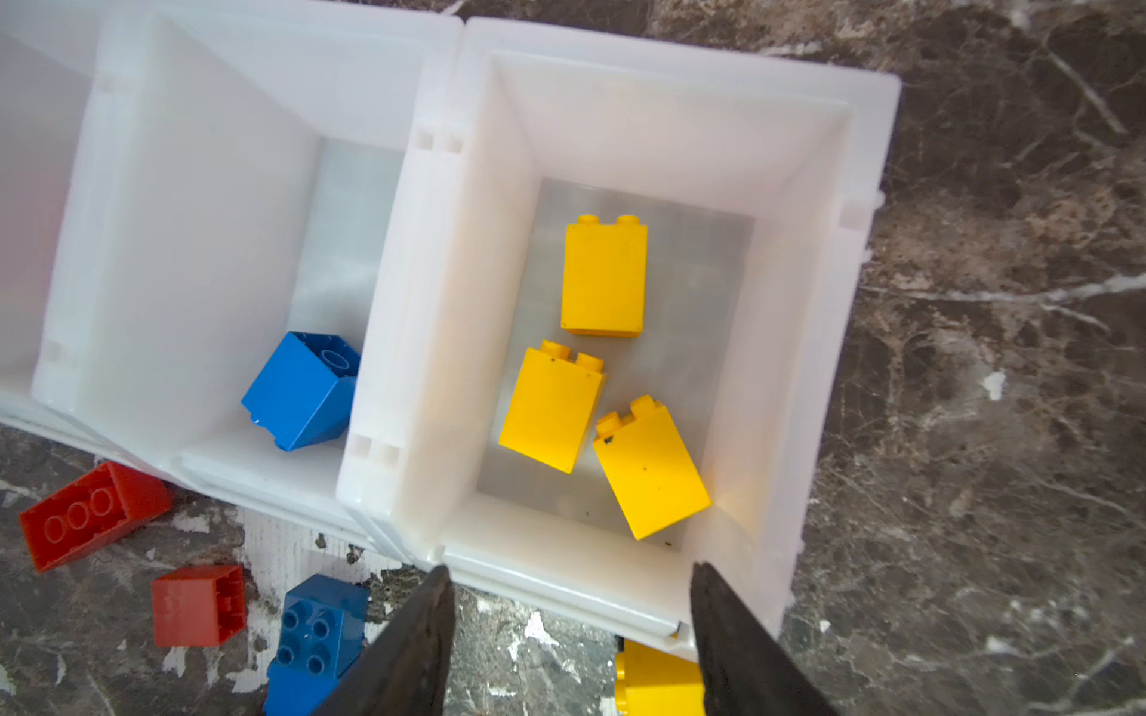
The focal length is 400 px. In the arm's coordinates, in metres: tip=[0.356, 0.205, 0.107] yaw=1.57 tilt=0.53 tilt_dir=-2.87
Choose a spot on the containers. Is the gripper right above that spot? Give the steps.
Containers: pixel (434, 296)
Where the gripper would land: (598, 483)
Error right in the image ≈ -0.041 m
Error up in the image ≈ 0.068 m
Image right, in the arm's axes = (cos(yaw), sin(yaw)) = (cos(1.57), sin(1.57)) = (0.001, 1.000)
Image up, in the arm's axes = (-sin(yaw), cos(yaw)) = (-1.000, 0.001)
Move = error right * image right + error up * image up = -0.041 * (0.001, 1.000) + 0.068 * (-1.000, 0.001) = (-0.068, -0.041) m
New position = tip + move = (0.356, 0.205) + (-0.068, -0.041) = (0.288, 0.164) m
Distance to move = sqrt((-0.068)^2 + (-0.041)^2) = 0.079 m
Lined up (within 0.02 m)? 0.079 >= 0.02, so no
